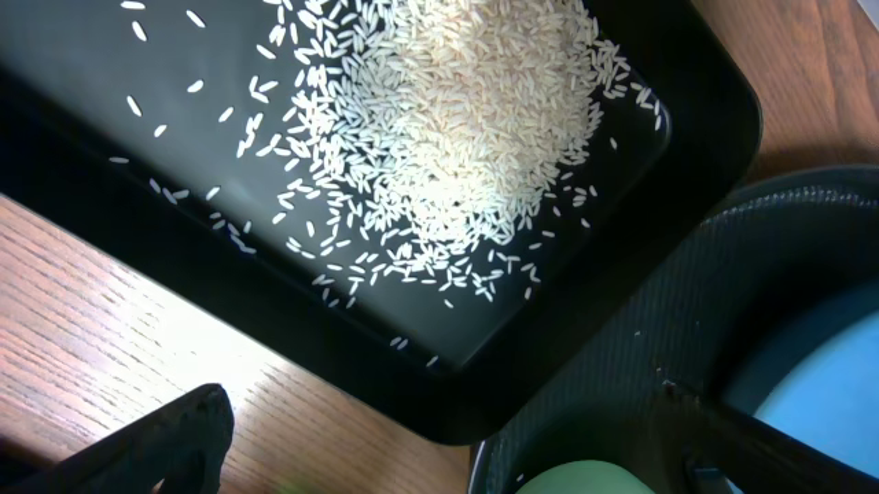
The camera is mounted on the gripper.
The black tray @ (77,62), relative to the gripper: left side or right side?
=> Pretty sure it's left.
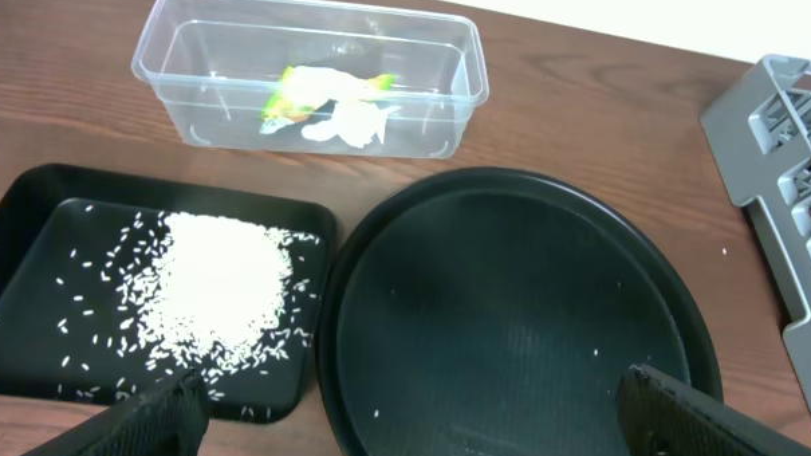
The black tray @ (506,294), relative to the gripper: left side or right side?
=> Pretty sure it's right.
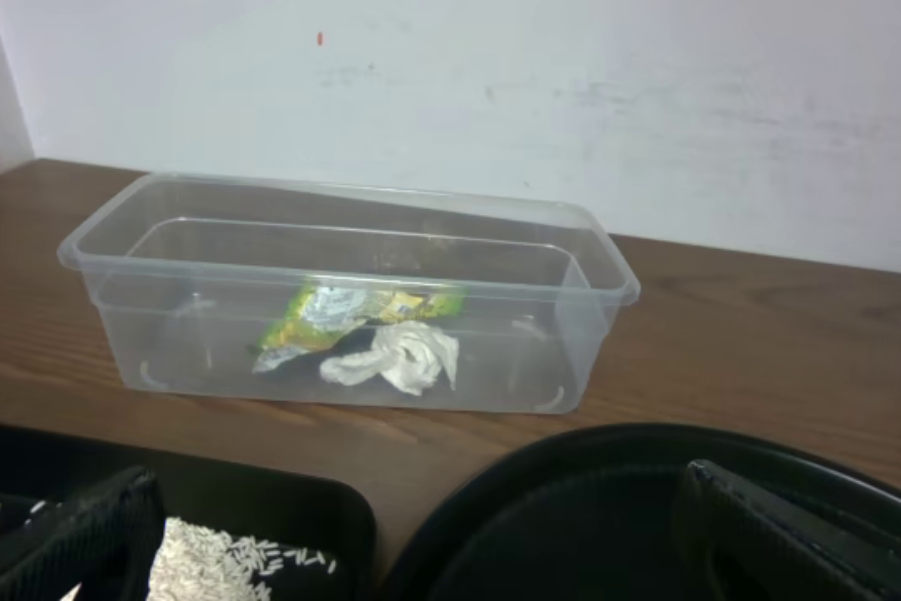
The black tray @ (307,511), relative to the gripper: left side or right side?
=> Pretty sure it's left.
